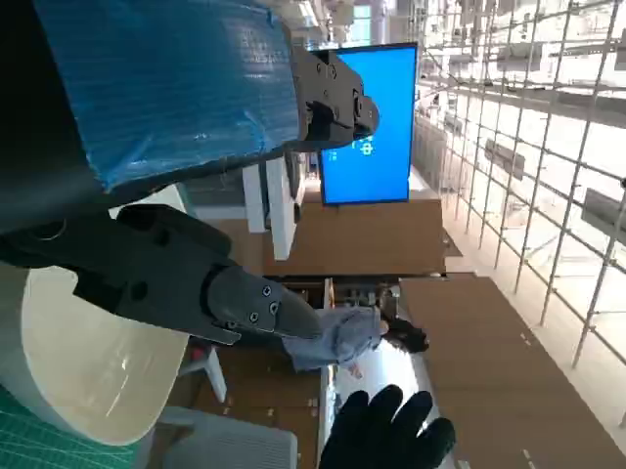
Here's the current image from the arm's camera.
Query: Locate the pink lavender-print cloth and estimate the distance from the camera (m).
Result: pink lavender-print cloth not found
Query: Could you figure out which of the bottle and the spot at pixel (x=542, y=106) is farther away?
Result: not found
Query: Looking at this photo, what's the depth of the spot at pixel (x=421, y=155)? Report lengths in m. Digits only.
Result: 5.07
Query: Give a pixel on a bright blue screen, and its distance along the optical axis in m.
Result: (x=392, y=123), 1.30 m
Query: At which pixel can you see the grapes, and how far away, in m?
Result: not in the image
